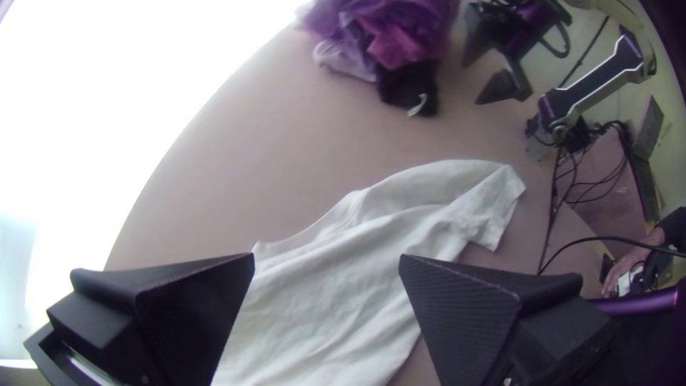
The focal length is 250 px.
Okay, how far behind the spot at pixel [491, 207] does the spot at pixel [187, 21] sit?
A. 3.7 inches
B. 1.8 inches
A
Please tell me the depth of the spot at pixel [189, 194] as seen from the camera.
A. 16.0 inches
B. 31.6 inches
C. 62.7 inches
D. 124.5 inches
A
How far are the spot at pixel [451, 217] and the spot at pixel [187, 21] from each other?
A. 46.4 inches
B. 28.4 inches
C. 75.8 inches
B
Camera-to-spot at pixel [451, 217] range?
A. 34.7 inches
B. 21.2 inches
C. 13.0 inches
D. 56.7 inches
C
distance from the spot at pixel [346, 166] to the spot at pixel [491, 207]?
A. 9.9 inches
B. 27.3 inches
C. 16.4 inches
A
